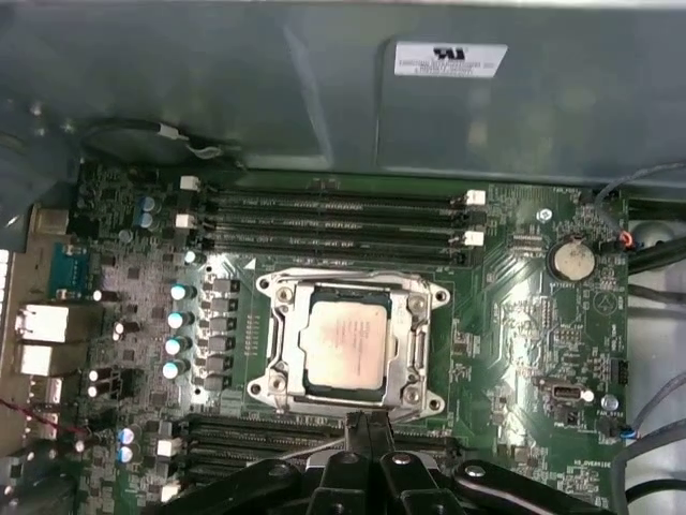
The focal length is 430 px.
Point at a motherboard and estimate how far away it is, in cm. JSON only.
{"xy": [272, 303], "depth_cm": 22.5}
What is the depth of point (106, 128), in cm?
18.1
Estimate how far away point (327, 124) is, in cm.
17.5
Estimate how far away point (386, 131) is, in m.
0.177
